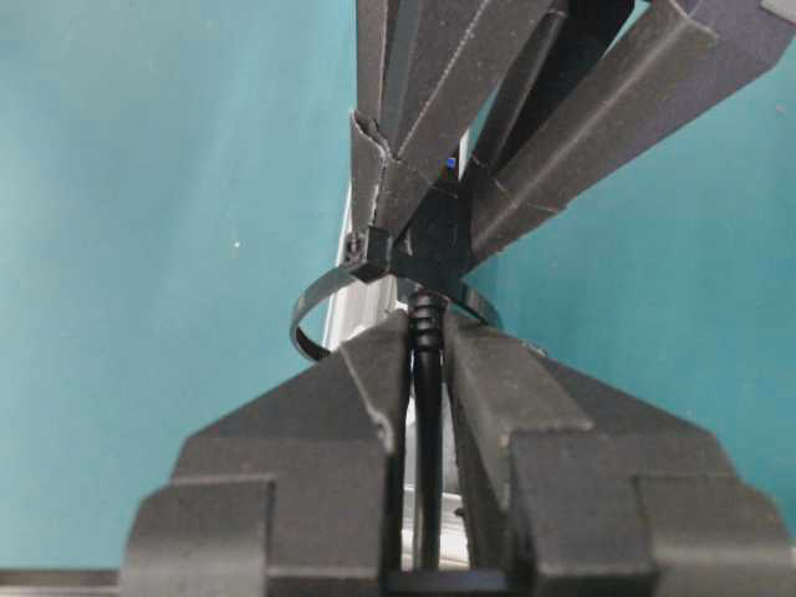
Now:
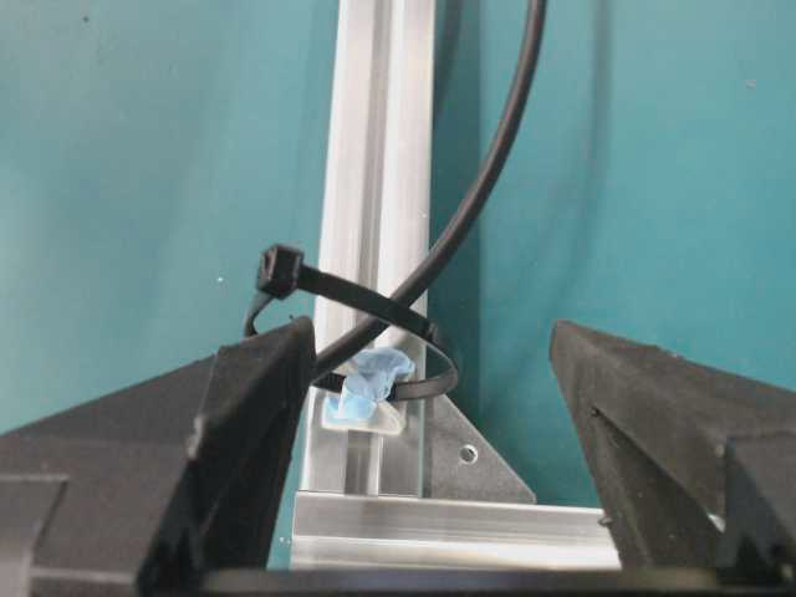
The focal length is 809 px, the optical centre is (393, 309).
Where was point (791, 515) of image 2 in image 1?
on the gripper
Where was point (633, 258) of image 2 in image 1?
[659, 268]
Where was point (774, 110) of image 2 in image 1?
out of view
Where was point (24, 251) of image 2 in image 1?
[44, 194]
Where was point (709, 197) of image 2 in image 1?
[739, 215]
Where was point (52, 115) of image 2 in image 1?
[85, 54]
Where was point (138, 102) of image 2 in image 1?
[174, 51]
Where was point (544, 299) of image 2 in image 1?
[567, 300]
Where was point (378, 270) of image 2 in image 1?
hidden
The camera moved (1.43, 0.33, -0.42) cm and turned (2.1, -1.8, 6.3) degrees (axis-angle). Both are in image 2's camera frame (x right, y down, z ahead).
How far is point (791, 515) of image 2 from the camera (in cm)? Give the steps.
In image 1: it moves with the camera, so can't triangulate
Estimated depth ≈ 7.3 cm
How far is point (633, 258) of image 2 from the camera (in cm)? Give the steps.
In image 1: (659, 268)
Lens distortion: small
Corrected for the turn = (659, 268) rotated by (-2.1, 1.8, -6.3) degrees = (682, 267)
Shift in x = 682 − 633 = 49 px
Pixels from centre = 682 − 393 = 289 px
Depth = (focal length × move right − pixels from centre × move ahead) ÷ shift = (809 × 1.43 − 289 × (-0.42)) ÷ 49 = (1156.87 − (-121.38)) ÷ 49 = 1278.25 ÷ 49 = 26.1 cm
